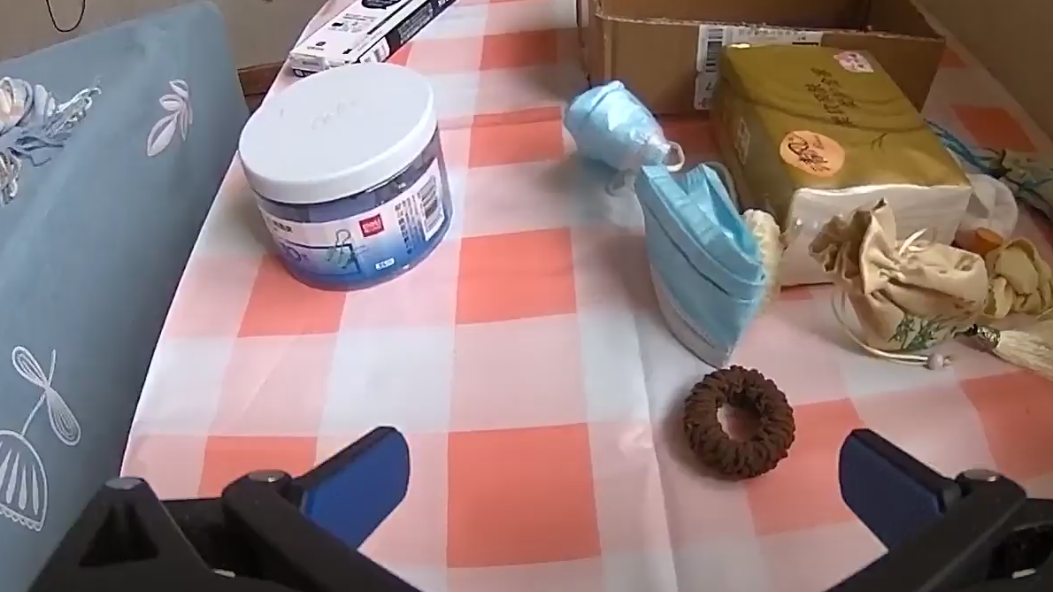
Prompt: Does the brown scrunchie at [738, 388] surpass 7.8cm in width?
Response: No

